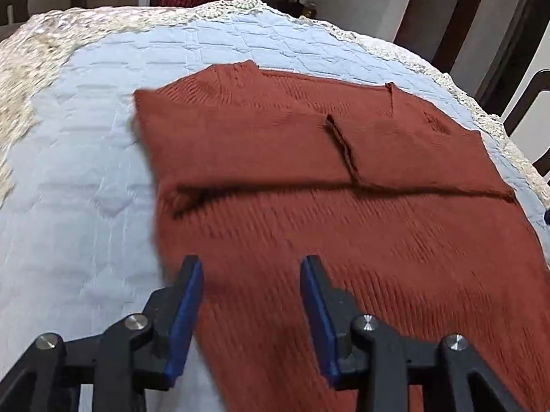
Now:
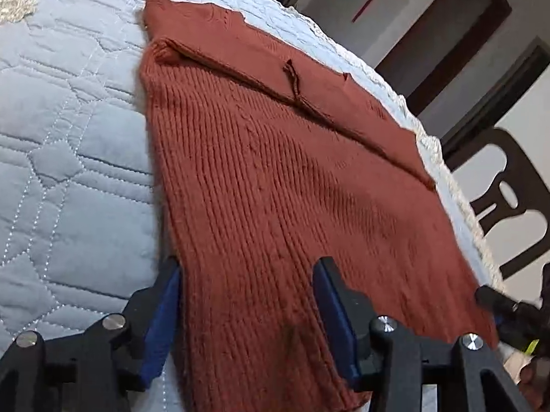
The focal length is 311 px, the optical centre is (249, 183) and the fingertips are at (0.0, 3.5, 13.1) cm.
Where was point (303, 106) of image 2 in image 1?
[364, 187]
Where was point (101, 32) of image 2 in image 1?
[95, 186]
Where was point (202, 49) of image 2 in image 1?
[223, 171]
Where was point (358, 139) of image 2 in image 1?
[430, 190]
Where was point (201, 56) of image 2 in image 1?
[224, 182]
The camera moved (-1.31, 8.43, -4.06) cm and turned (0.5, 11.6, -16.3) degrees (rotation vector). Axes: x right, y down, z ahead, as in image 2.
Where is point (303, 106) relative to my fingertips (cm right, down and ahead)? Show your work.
In image 1: (364, 187)
Lens distortion: small
Without the rotation = (364, 187) rotated by (-0.5, -11.6, 16.3) degrees = (292, 211)
Parallax in y = 211 - 106 = 105 px
Pixels from centre = 211 - 183 = 28 px
Depth = (focal length * move down - pixels from centre * move ahead) / parallax = (311 * 8.43 - 28 * (-4.06)) / 105 = (2621.73 - (-113.68)) / 105 = 2735.41 / 105 = 26.1 cm
Right of the camera ~ 4.7 cm
Down from the camera ~ -6.6 cm
Offset = (right, down, depth) - fingertips = (4.7, -6.6, 26.1) - (0.0, 3.5, 13.1) = (4.7, -10.1, 13.0) cm
If I closed now, would that point be between the fingertips? no
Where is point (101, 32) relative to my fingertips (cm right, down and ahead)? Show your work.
In image 1: (95, 186)
Lens distortion: too large to triangulate
Estimated depth ~ 19.3 cm
Right of the camera ~ -11.1 cm
Down from the camera ~ -11.3 cm
Offset = (right, down, depth) - fingertips = (-11.1, -11.3, 19.3) - (0.0, 3.5, 13.1) = (-11.1, -14.8, 6.2) cm
If I closed now, would that point be between the fingertips? no
